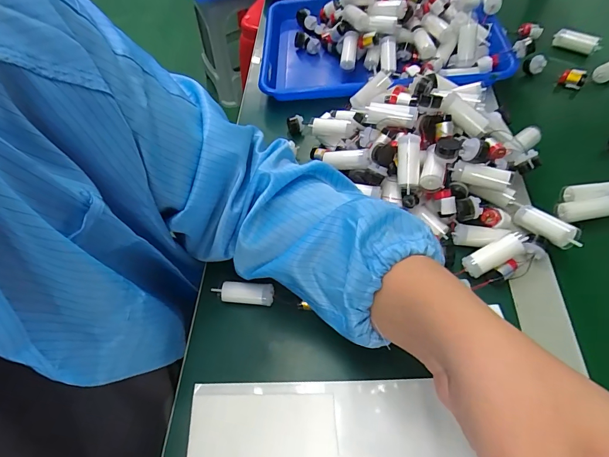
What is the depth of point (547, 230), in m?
0.33
